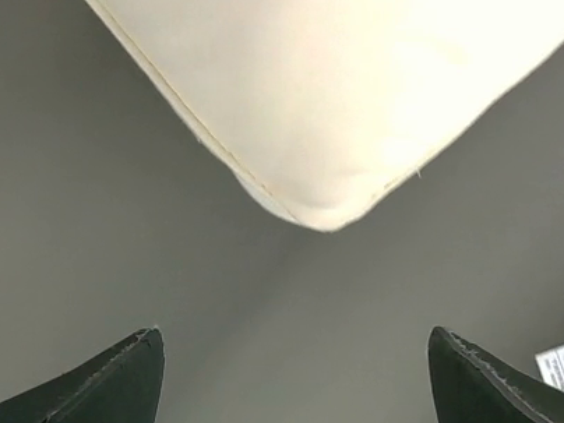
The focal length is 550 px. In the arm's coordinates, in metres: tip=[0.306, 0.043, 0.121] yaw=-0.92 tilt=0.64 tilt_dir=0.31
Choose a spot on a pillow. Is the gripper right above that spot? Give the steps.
Pillow: at (325, 62)
Where the gripper would land: (240, 255)
Offset right in the image ~ 0.019 m
Offset up in the image ~ 0.076 m
Image right, in the arm's axes = (cos(yaw), sin(yaw)) = (cos(-0.92), sin(-0.92)) = (0.606, -0.796)
Image up, in the arm's axes = (-sin(yaw), cos(yaw)) = (0.796, 0.606)
Move = offset right * image right + offset up * image up = 0.019 * (0.606, -0.796) + 0.076 * (0.796, 0.606) = (0.072, 0.031) m
Target = tip + move = (0.306, 0.043) + (0.072, 0.031) = (0.378, 0.074) m
Length of the move = sqrt(0.072**2 + 0.031**2) = 0.078 m
Lined up (within 0.02 m)? 0.078 >= 0.02, so no
